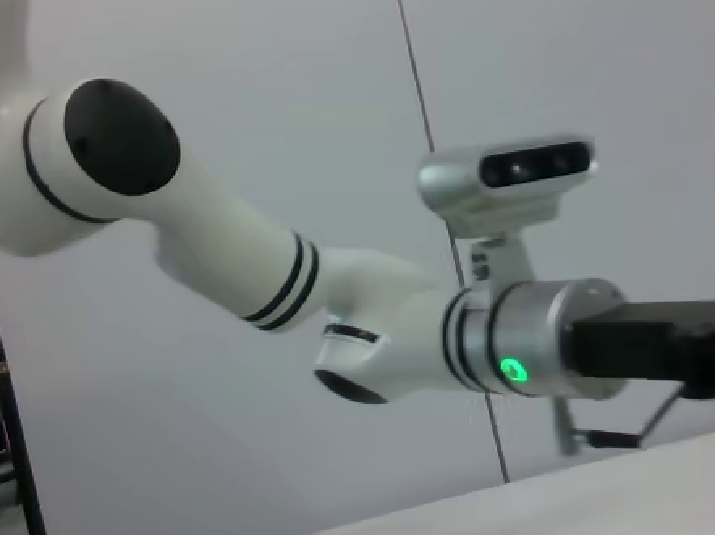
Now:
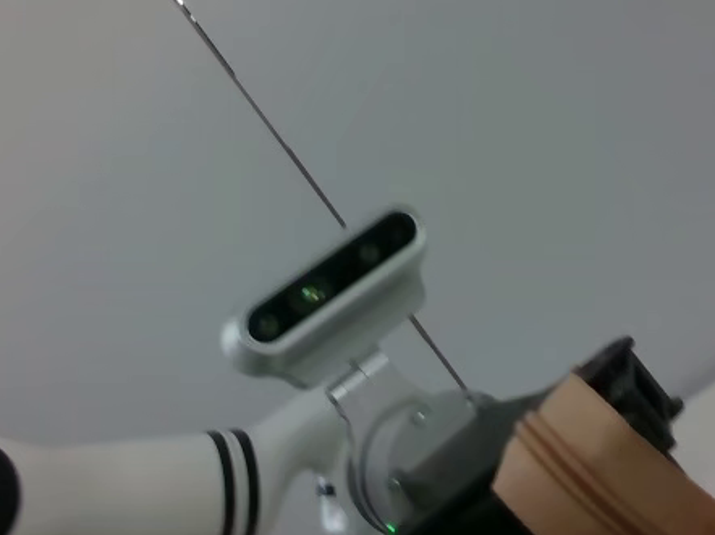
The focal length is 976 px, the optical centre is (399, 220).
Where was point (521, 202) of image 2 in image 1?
[591, 210]
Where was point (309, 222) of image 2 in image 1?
[409, 146]
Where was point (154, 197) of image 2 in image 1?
[290, 68]
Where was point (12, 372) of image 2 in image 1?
hidden
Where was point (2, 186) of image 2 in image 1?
[169, 2]
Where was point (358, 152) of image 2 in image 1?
[474, 107]
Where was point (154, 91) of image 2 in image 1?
out of view
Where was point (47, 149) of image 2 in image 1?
out of view
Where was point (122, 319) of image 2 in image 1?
[216, 157]
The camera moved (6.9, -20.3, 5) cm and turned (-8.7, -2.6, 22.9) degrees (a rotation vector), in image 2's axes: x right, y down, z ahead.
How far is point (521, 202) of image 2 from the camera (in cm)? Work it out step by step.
Same point in image 1: (591, 210)
Lens distortion: small
Without the rotation = (591, 210) rotated by (8.7, 2.6, -22.9) degrees = (591, -22)
Disparity in y = -22 - 202 = -224 px
Pixels from centre = -22 - 220 = -242 px
Depth = (focal length * move down - pixels from centre * move ahead) / disparity = (976 * (-20.3) - (-242) * 5) / (-224) = (-19812.8 - (-1210)) / (-224) = -18602.8 / (-224) = 83.0 cm
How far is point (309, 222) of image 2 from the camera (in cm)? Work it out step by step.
Same point in image 1: (409, 146)
Lens distortion: small
Without the rotation = (409, 146) rotated by (8.7, 2.6, -22.9) degrees = (393, -9)
Disparity in y = -9 - 222 = -231 px
Pixels from centre = -9 - 220 = -229 px
Depth = (focal length * move down - pixels from centre * move ahead) / disparity = (976 * (-20.3) - (-229) * 5) / (-231) = (-19812.8 - (-1145)) / (-231) = -18667.8 / (-231) = 80.8 cm
